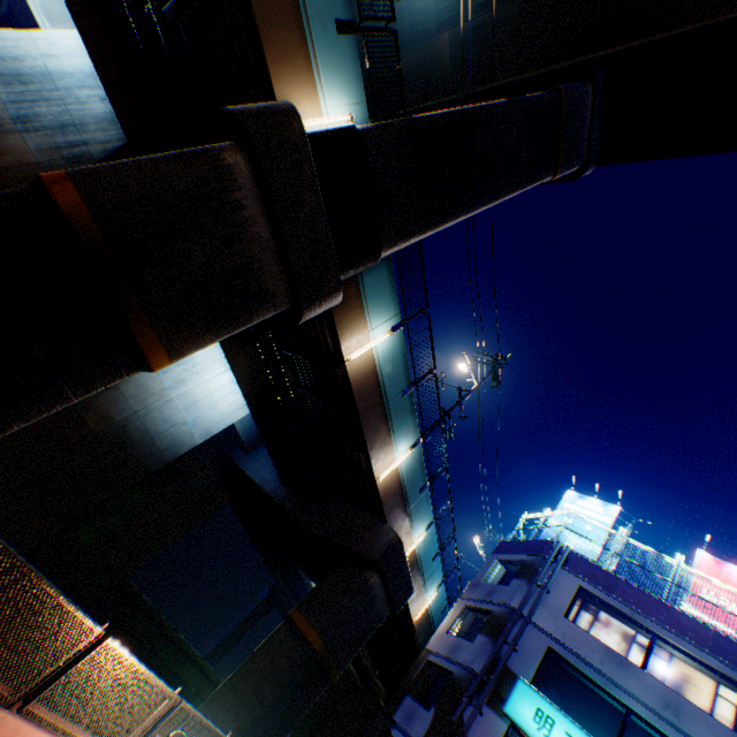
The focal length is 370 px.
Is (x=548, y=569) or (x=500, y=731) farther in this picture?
(x=548, y=569)

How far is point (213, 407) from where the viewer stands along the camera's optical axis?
17703 millimetres

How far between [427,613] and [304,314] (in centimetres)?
1867

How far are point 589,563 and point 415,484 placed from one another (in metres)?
9.12

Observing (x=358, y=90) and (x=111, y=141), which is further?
(x=111, y=141)

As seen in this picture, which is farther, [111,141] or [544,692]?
[544,692]

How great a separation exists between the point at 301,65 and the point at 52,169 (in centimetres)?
967

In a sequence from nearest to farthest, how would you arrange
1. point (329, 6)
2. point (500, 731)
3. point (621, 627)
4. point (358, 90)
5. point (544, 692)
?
point (329, 6) → point (358, 90) → point (500, 731) → point (544, 692) → point (621, 627)

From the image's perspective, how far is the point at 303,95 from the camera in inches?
313

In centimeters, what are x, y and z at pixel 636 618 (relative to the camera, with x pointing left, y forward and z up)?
(-1061, 1460, -992)

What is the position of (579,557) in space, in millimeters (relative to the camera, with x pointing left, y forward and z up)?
(-9722, 16953, -8715)

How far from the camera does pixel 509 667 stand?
14.1 meters

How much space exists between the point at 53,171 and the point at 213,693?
17286 mm

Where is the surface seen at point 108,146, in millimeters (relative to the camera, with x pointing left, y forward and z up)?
(8930, 12672, 7623)

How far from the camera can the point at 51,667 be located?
5.14 metres

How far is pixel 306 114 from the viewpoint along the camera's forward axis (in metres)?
8.11

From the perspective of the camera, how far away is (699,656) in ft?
43.6

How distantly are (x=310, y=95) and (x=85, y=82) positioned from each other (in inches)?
367

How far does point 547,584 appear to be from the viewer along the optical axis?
15.9 m

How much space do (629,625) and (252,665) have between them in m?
14.7

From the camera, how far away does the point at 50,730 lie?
5430mm

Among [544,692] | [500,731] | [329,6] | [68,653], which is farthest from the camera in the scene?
[544,692]

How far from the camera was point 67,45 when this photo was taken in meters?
11.4
